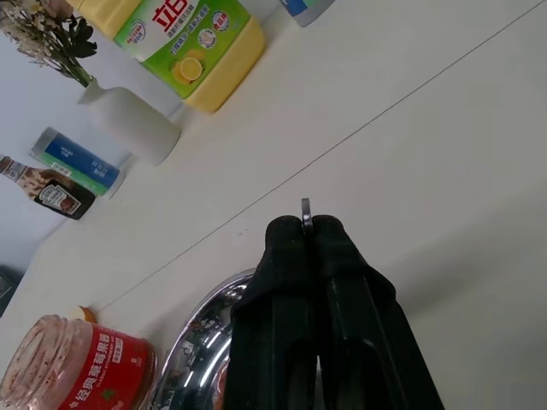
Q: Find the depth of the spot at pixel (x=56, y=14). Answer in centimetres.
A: I'd say 39.6 centimeters.
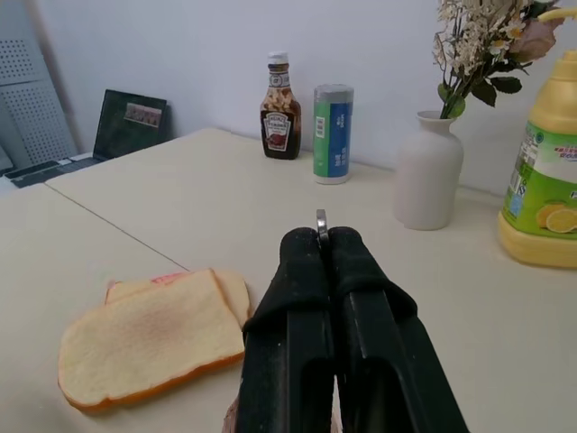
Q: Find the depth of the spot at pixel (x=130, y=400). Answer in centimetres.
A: I'd say 24.8 centimeters.
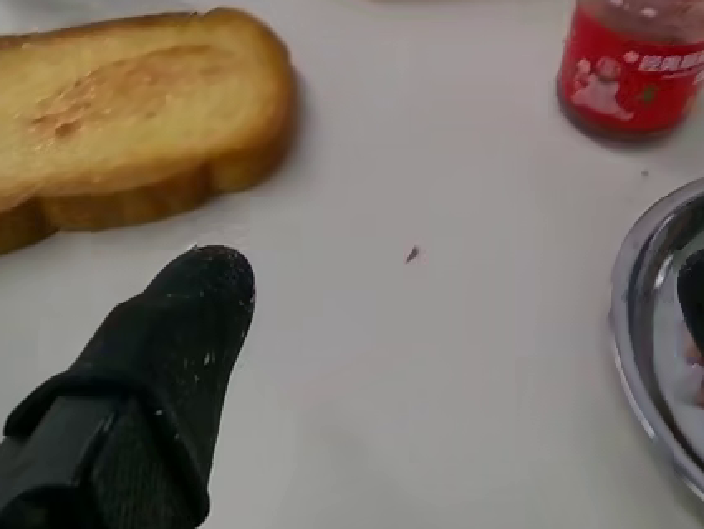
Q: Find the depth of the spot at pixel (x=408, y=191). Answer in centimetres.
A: I'd say 25.3 centimeters.
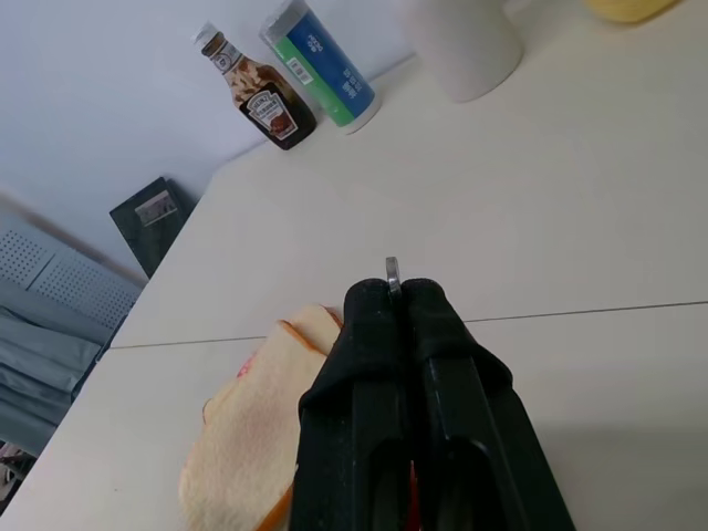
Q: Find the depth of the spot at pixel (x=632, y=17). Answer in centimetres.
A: I'd say 29.7 centimeters.
